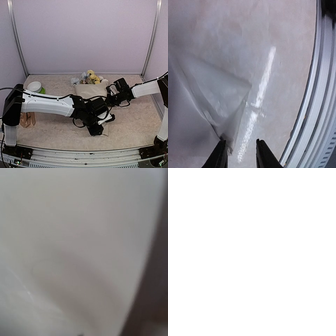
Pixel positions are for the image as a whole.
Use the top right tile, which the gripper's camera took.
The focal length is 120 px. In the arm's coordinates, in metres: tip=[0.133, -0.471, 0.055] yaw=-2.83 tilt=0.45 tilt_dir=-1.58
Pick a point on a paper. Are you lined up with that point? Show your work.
Paper: at (215, 94)
Spot straight below the gripper: (234, 122)
Error right in the image ≈ -0.022 m
Error up in the image ≈ 0.036 m
Image right, in the arm's axes = (cos(yaw), sin(yaw)) = (cos(-2.83), sin(-2.83)) = (-0.952, -0.307)
Image up, in the arm's axes = (-sin(yaw), cos(yaw)) = (0.307, -0.952)
Move = error right × image right + error up × image up = -0.022 × (-0.952, -0.307) + 0.036 × (0.307, -0.952) = (0.032, -0.028) m
Goal = tip + move = (0.133, -0.471) + (0.032, -0.028) = (0.165, -0.499) m
Distance to move = √(0.032² + (-0.028)²) = 0.043 m
Lined up (within 0.02 m)? 0.043 ≥ 0.02, so no
